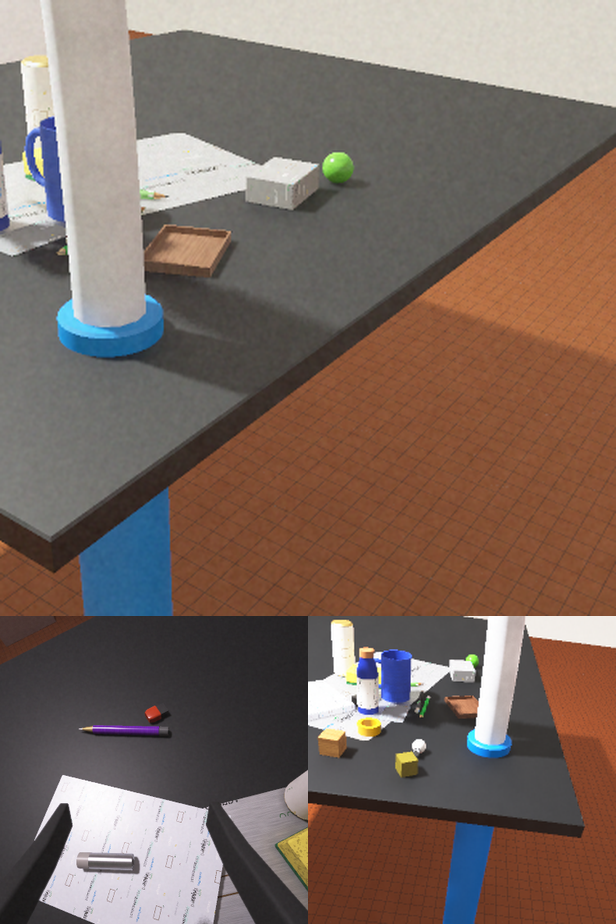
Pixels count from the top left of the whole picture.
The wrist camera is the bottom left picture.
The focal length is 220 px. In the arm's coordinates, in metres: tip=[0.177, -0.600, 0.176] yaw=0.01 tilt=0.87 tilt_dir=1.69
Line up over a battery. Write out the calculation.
Battery: pixel (105, 861)
Spot straight below the gripper: (158, 849)
Offset right in the picture ≈ -0.058 m
Offset up in the picture ≈ -0.013 m
Picture right, in the arm's axes = (cos(yaw), sin(yaw)) = (cos(0.01), sin(0.01)) = (1.000, 0.010)
Picture up, in the arm's axes = (-sin(yaw), cos(yaw)) = (-0.010, 1.000)
Move = offset right × picture right + offset up × picture up = -0.058 × (1.000, 0.010) + (-0.013) × (-0.010, 1.000) = (-0.058, -0.014) m
Goal = tip + move = (0.177, -0.600) + (-0.058, -0.014) = (0.119, -0.614) m
Distance to move = √((-0.058)² + (-0.014)²) = 0.060 m
Lined up before moving (within 0.02 m)? 0.060 ≥ 0.02, so no
